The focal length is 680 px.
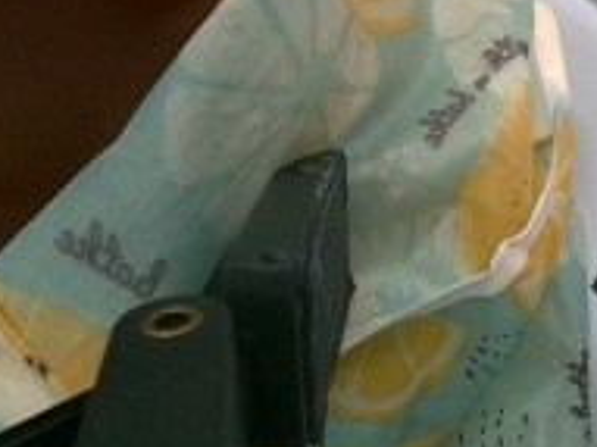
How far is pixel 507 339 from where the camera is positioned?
0.405 feet

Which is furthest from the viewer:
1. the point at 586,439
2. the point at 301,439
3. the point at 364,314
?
the point at 586,439

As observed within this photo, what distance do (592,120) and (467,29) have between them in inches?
2.54

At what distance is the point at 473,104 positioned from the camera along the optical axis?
4.32 inches

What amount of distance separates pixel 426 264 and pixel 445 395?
0.026 meters

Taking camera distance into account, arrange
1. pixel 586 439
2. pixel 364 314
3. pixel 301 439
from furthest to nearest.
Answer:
pixel 586 439, pixel 364 314, pixel 301 439

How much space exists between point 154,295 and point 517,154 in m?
0.063

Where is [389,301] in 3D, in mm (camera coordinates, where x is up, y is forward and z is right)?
(-11, 97, 13)

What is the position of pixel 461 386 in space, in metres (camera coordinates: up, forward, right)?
(-0.029, 0.121, 0.029)

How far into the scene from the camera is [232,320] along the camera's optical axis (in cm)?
7.0

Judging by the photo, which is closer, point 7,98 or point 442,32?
point 7,98

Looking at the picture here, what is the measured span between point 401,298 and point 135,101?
45 millimetres

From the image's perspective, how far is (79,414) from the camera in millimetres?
70

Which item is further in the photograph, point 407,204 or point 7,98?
point 407,204

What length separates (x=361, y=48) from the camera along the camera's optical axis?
9.9cm

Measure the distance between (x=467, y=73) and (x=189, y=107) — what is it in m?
0.051

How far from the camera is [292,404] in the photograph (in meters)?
0.073

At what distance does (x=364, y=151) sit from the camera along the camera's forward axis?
10.2 cm

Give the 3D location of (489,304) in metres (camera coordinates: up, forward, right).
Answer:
(-0.014, 0.115, 0.033)

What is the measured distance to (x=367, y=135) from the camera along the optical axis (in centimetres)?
10.2

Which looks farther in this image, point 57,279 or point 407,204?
point 407,204

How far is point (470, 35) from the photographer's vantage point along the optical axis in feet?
0.369
